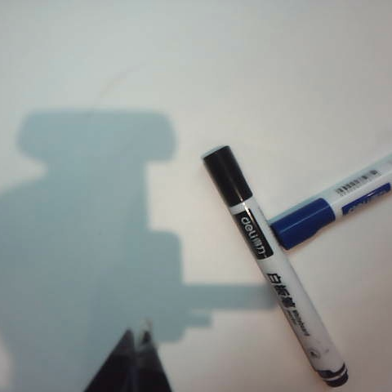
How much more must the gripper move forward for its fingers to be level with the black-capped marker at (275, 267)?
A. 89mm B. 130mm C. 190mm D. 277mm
A. 89mm
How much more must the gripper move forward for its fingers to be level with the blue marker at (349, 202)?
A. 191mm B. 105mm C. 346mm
B. 105mm
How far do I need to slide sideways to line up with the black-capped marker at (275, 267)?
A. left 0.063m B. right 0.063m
B. right 0.063m
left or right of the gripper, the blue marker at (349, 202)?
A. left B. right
B. right
